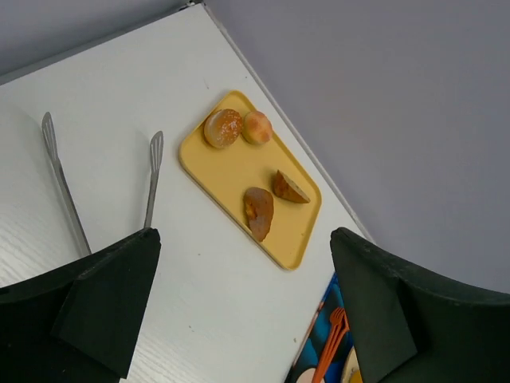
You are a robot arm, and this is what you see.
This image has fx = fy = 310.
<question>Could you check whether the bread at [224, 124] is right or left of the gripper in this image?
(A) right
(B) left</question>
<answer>B</answer>
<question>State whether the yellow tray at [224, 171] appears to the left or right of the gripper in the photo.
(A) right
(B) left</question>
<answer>B</answer>
